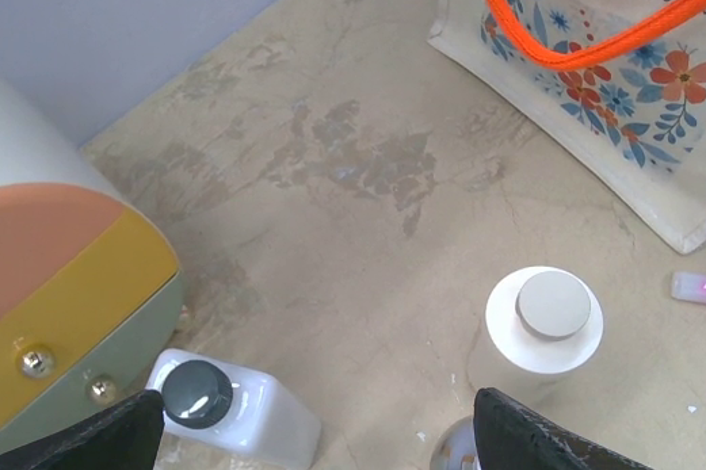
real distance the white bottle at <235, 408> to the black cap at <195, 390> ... 2.4cm
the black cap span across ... 3.7cm
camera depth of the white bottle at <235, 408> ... 28.4cm
